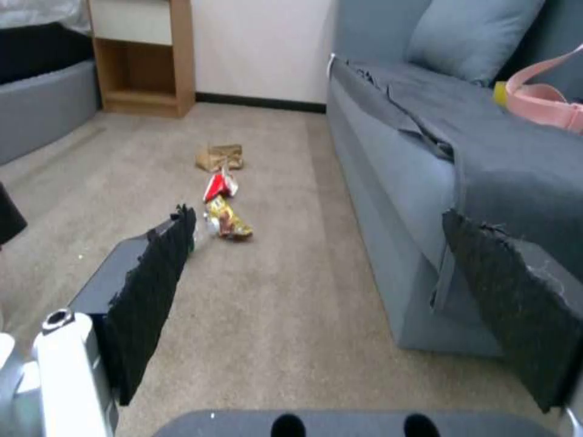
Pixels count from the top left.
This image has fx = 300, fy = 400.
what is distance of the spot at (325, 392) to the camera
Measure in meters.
About 0.507 meters

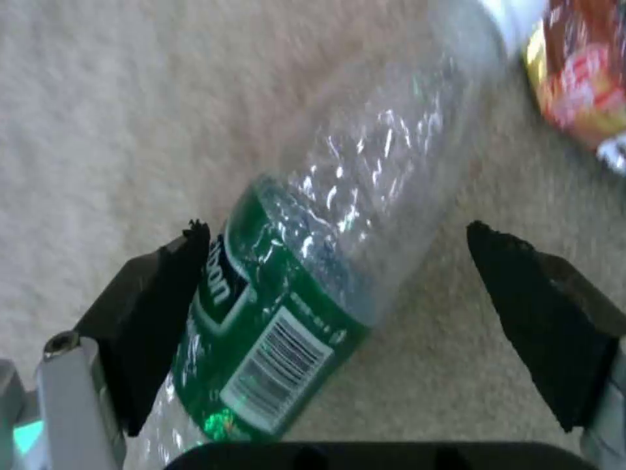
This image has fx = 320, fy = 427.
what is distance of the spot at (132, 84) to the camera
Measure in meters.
About 0.170 meters

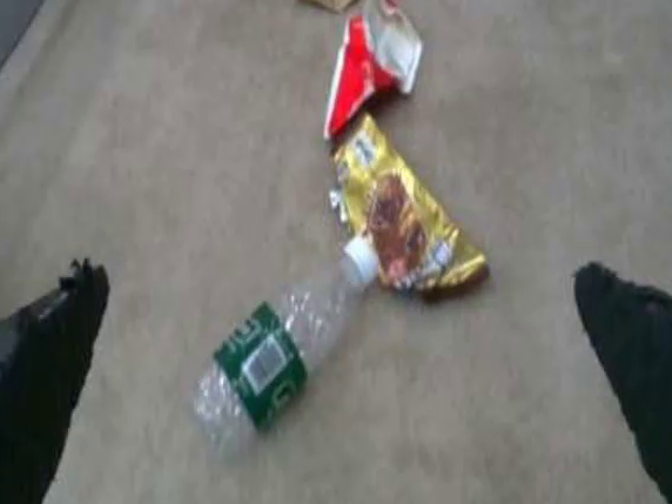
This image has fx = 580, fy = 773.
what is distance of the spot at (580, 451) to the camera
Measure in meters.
About 0.385 meters

